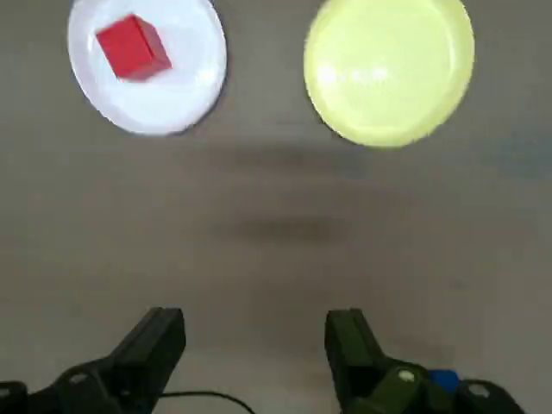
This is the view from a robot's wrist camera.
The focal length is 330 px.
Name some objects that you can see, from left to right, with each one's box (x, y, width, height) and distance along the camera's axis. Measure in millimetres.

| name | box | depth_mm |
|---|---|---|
| white plate | [67, 0, 160, 135] | 382 |
| red cube | [96, 15, 76, 66] | 348 |
| yellow plate | [304, 0, 170, 147] | 381 |

